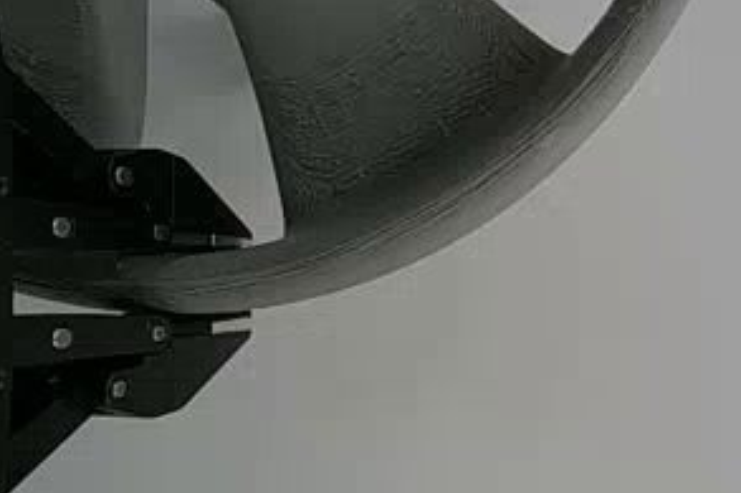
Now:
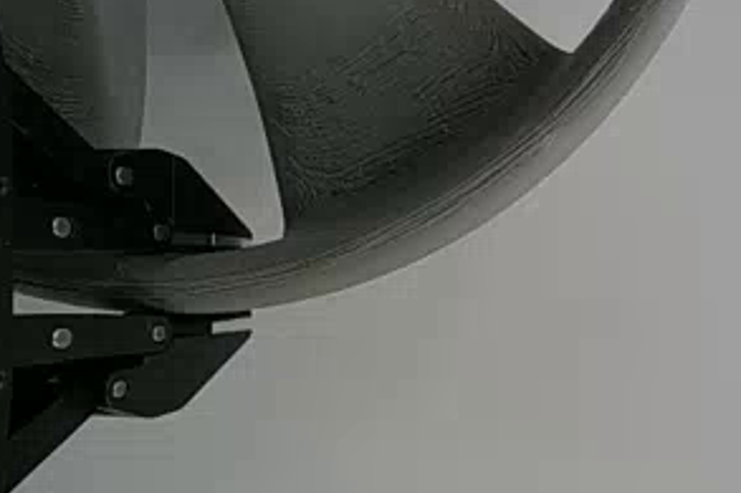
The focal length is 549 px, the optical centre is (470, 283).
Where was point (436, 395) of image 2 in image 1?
[439, 382]
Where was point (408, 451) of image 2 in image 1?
[415, 431]
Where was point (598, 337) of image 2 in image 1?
[579, 330]
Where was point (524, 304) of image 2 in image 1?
[514, 302]
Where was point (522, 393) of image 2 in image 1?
[513, 379]
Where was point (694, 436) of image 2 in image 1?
[666, 416]
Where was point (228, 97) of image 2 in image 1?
[259, 130]
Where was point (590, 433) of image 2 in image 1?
[574, 414]
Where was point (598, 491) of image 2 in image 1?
[581, 465]
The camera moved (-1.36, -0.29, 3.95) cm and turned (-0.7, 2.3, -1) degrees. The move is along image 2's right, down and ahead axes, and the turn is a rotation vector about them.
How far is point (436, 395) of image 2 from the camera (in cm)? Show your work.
Match in image 1: (439, 382)
Lens distortion: small
With the camera's turn undone = (439, 382) rotated by (0.7, -2.3, 1) degrees = (415, 375)
Shift in x = 415 - 436 = -21 px
Pixels from centre = 415 - 470 = -55 px
Depth = (focal length · move right - pixels from centre · move ahead) / shift = (549 · (-1.36) - (-55) · 3.95) / (-21) = (-746.64 - (-217.25)) / (-21) = -529.39 / (-21) = 25.2 cm
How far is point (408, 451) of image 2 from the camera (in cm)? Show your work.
Match in image 1: (415, 431)
Lens distortion: small
With the camera's turn undone = (415, 431) rotated by (0.7, -2.3, 1) degrees = (390, 423)
Shift in y = 423 - 451 = -28 px
Pixels from centre = 423 - 283 = 140 px
Depth = (focal length · move down - pixels from centre · move ahead) / shift = (549 · (-0.29) - 140 · 3.95) / (-28) = (-159.21 - 553) / (-28) = -712.21 / (-28) = 25.4 cm
